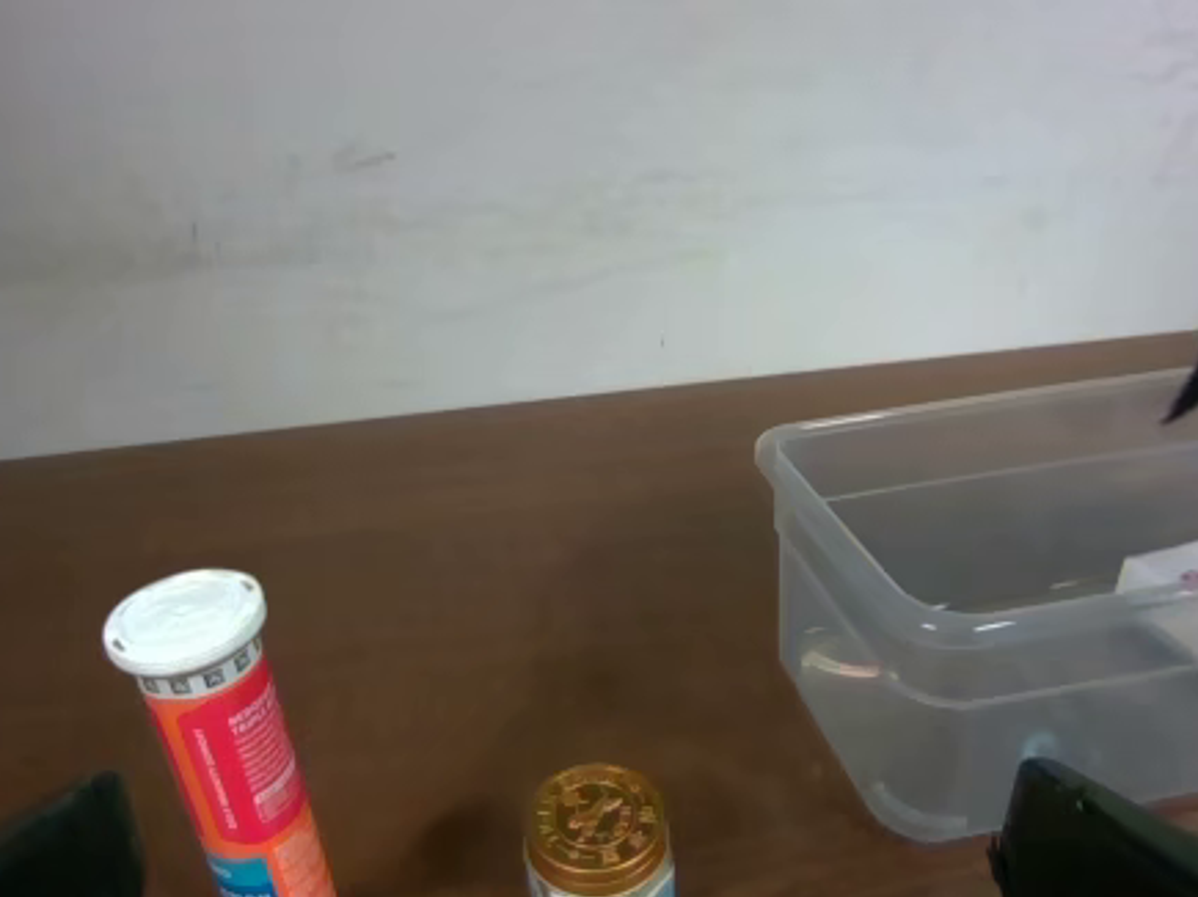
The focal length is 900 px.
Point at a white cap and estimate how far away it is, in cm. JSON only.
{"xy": [185, 620], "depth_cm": 19.7}
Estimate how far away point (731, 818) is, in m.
0.31
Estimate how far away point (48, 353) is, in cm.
57.5
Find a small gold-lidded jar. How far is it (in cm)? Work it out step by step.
Position in the image: (596, 815)
Edge pixels: (530, 872), (670, 872)
Span in the image = 670 - 530 = 140 px
Real span ≈ 3.8 cm
Depth = focal length · real span / span in the image = 900 · 3.8 / 140 = 24.4 cm
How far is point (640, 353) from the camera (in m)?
0.63
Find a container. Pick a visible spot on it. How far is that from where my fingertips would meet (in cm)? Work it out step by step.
Where the fingertips would meet: pixel (568, 814), depth ≈ 9.5 cm
Container: pixel (970, 510), depth ≈ 37.4 cm
Ahead = object depth - fingertip depth = 37.4 - 9.5 = 27.9 cm
Right of the fingertips ≈ 16.6 cm
Down from the fingertips ≈ -2.9 cm
Total distance = √(ahead² + right² + down²) = √(27.9² + 16.6² + (-2.9)²) = 32.6 cm
